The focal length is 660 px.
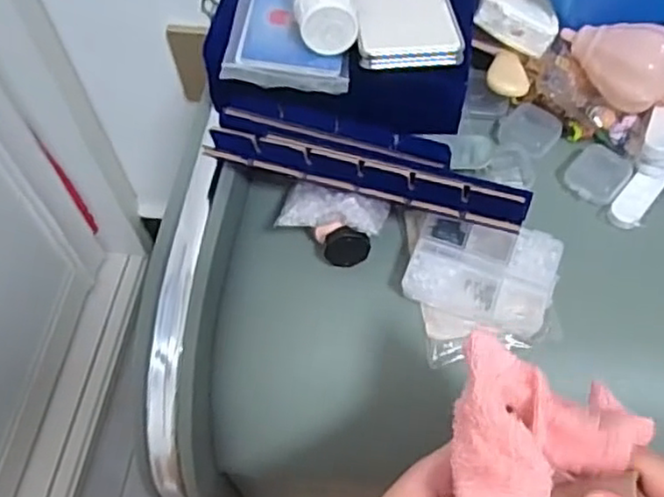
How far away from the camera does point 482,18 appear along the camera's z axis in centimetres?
42.7

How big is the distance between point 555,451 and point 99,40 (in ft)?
2.087

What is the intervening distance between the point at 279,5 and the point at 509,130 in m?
0.164

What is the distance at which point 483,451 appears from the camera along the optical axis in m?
0.232

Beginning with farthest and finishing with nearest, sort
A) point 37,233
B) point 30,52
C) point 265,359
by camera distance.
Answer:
point 37,233, point 30,52, point 265,359

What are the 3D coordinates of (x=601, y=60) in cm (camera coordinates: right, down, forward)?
(16.9, -11.5, 41.1)

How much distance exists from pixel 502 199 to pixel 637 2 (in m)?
0.179

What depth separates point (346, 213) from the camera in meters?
0.369

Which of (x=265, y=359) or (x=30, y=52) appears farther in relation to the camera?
(x=30, y=52)

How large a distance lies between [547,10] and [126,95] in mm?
482

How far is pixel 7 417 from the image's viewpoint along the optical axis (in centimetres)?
75.4

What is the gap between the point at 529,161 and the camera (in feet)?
1.383

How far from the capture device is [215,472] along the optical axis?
0.418m

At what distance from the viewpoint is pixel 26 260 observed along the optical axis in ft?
2.494

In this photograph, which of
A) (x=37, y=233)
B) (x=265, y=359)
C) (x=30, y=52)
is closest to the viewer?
(x=265, y=359)

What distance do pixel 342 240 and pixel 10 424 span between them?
56.4 centimetres

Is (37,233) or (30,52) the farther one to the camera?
(37,233)

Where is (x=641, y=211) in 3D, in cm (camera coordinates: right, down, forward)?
(19.5, -2.2, 40.1)

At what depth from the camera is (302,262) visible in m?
0.407

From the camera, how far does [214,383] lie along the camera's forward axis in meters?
0.395

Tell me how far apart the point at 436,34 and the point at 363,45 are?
0.138 ft

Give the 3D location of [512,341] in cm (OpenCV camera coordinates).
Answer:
(10.4, 5.5, 36.6)
